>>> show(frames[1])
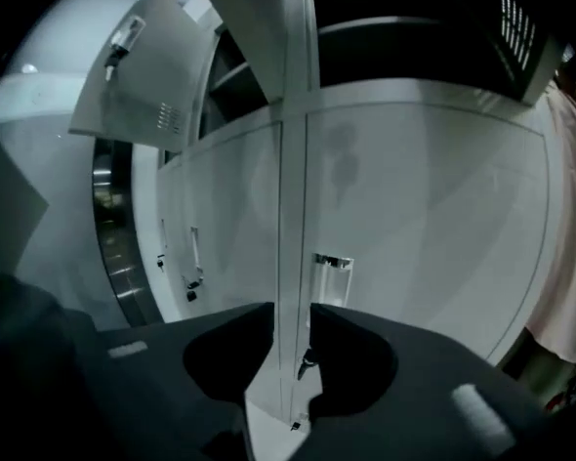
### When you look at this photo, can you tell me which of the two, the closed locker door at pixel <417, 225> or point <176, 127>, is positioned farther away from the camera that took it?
point <176, 127>

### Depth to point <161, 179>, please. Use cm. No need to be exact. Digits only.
40

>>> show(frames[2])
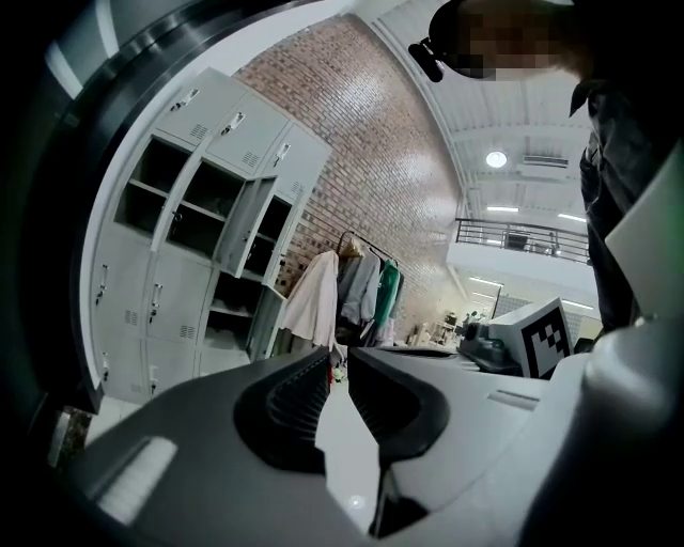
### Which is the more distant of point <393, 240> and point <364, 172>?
point <393, 240>

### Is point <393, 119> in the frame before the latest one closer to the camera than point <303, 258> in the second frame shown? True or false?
True.

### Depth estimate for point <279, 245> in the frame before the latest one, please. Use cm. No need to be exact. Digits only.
17

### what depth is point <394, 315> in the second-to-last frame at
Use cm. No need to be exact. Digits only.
12

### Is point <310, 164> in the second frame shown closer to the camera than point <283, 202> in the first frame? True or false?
False.

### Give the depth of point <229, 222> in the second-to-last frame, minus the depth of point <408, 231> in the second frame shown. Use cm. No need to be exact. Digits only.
-221

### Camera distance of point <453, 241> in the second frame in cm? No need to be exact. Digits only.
430

